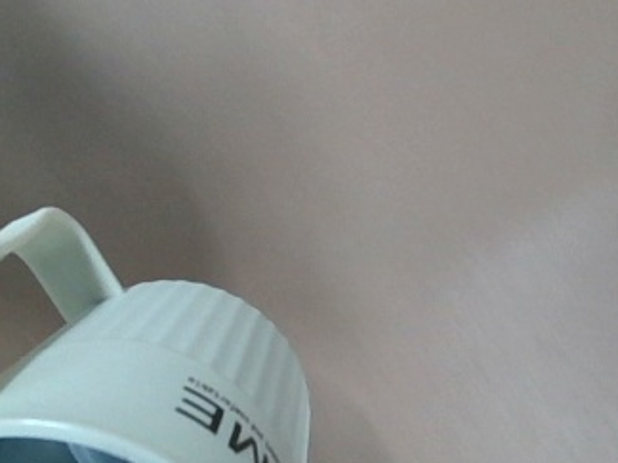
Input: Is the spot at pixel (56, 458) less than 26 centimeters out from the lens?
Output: Yes
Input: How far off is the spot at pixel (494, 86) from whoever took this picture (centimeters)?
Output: Estimated at 28.5 centimeters.
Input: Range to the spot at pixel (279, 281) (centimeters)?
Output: Roughly 29.2 centimeters.
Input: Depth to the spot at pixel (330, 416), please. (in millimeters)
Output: It's about 291 millimeters away.
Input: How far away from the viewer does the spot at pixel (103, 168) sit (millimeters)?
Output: The camera is 293 millimeters from the spot at pixel (103, 168).
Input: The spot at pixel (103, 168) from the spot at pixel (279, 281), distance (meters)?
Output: 0.081 meters or so.
